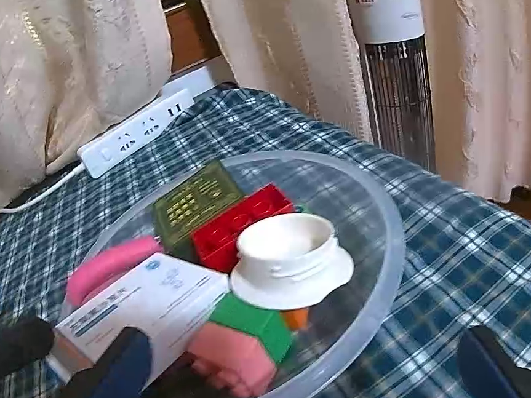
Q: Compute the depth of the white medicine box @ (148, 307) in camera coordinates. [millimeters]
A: 175
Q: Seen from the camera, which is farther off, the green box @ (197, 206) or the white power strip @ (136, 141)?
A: white power strip
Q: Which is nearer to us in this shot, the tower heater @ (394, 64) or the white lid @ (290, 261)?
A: white lid
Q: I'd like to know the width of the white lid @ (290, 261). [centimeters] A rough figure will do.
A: 6
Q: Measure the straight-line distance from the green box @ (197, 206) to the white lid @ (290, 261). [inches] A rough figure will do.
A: 4
